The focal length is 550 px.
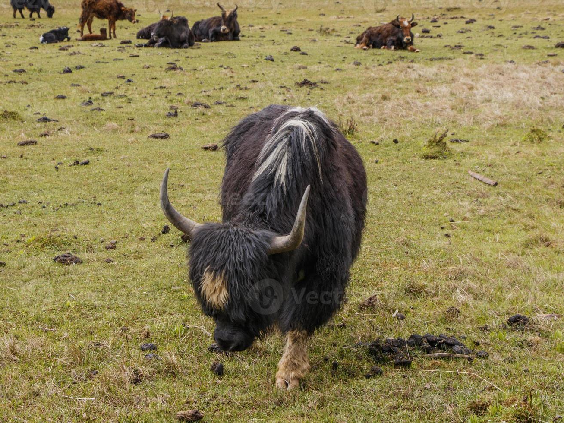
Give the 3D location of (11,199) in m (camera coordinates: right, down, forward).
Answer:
(-4.30, -0.20, 8.84)

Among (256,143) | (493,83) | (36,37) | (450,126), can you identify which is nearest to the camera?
(256,143)

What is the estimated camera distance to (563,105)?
1323cm

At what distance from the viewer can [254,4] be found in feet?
124

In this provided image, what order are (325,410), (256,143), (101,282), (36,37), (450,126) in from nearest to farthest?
(325,410) < (256,143) < (101,282) < (450,126) < (36,37)

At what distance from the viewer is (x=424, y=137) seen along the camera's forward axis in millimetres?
11898

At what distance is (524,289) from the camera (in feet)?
18.7

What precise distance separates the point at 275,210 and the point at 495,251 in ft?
13.4

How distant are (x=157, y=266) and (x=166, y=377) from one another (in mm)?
2428

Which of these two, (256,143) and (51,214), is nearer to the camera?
(256,143)

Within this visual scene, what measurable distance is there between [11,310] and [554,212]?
721cm

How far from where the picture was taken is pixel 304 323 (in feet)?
14.1

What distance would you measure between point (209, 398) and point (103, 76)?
47.1ft

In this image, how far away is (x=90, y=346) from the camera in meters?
4.82

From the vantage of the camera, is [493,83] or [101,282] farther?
[493,83]

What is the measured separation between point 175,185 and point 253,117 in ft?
14.1

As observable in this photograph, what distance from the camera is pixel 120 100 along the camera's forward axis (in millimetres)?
14528

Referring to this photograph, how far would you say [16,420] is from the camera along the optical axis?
3.78m

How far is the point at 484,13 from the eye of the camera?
104 ft

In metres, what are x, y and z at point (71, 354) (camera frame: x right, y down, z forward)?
(-1.74, 1.18, 4.59)

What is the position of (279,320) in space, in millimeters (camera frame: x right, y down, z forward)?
(-16, 831, 4197)

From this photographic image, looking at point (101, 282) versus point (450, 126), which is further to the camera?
point (450, 126)

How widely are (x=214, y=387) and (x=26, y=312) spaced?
2.35 meters
